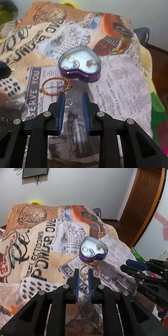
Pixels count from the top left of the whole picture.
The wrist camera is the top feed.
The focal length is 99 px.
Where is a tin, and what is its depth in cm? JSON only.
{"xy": [83, 74], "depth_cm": 21.4}
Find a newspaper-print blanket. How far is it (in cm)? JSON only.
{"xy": [119, 80], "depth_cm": 22.0}
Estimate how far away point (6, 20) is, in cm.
121.1
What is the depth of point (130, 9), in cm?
98.8
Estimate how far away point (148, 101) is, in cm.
18.0
